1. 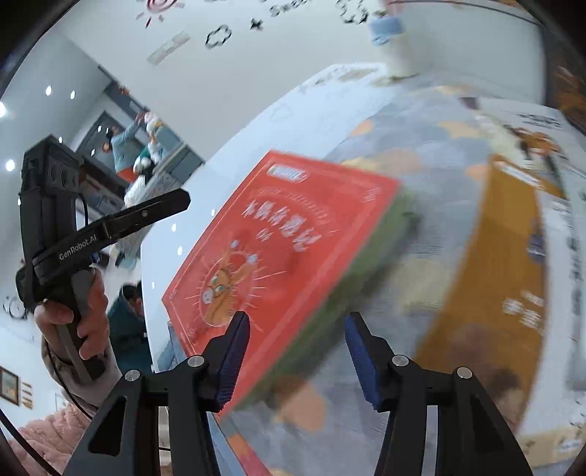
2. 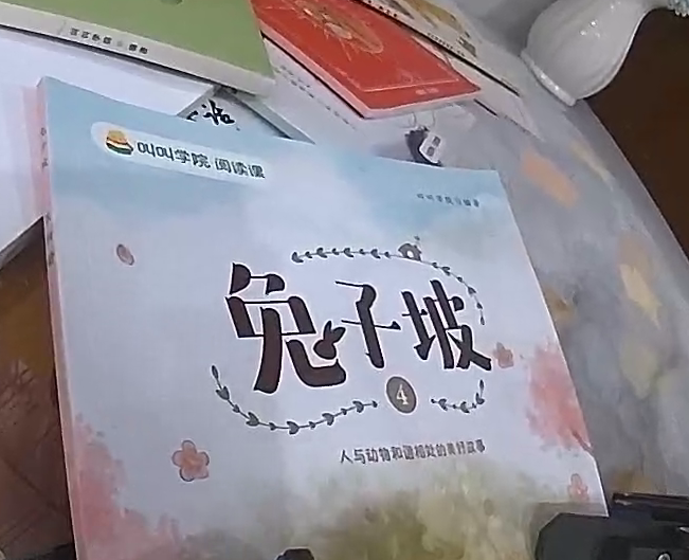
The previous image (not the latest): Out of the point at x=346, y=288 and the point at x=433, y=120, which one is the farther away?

It's the point at x=433, y=120.

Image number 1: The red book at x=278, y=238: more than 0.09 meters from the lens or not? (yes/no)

Yes

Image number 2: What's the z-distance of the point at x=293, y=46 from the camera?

Somewhere near 0.274 meters.

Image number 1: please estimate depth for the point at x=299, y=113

0.382 meters from the camera.

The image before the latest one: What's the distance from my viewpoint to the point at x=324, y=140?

Depth: 0.287 meters.

